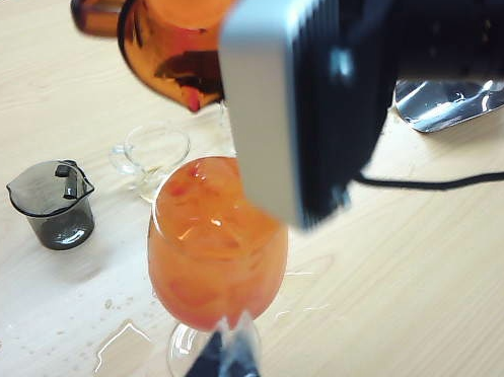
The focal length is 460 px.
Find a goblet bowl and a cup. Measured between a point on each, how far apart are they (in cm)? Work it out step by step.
Goblet bowl: pixel (218, 252), depth ≈ 20.5 cm
Cup: pixel (176, 29), depth ≈ 19.2 cm
Offset across the image ≈ 9.7 cm
Depth offset = 20.5 − 19.2 = 1.3 cm
Total distance = √(offset across the image² + depth offset²) = √(9.7² + 1.3²) = 9.8 cm
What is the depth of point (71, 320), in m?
0.378
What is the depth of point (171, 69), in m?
0.199
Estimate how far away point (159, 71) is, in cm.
19.8
